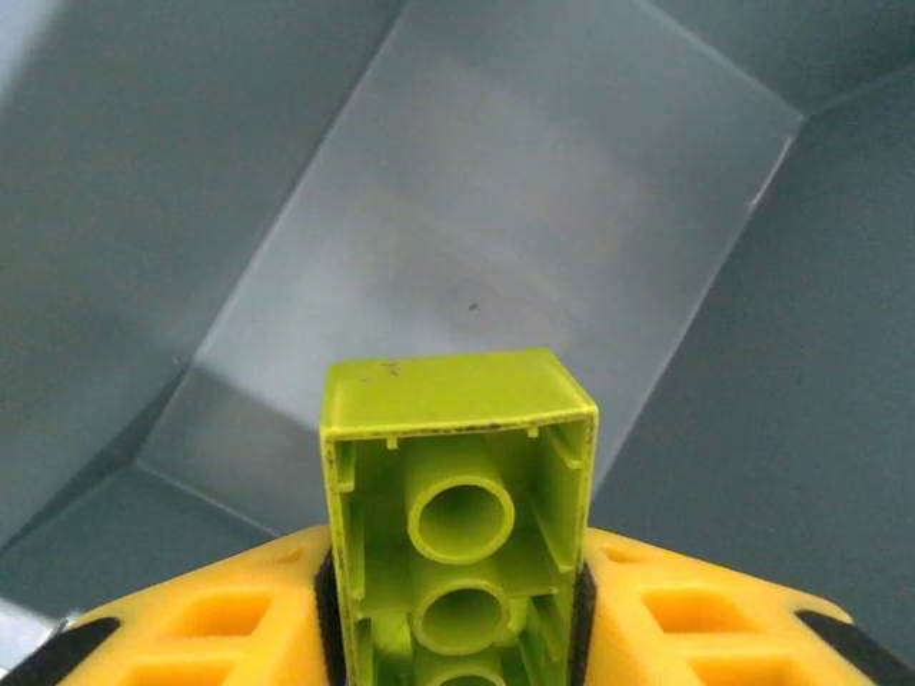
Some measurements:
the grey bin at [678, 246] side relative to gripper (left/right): Right
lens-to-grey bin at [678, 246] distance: 18.2 cm
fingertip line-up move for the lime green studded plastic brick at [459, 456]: 0.0 cm to the right, 2.9 cm up
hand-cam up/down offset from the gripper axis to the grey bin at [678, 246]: 2.1 cm up
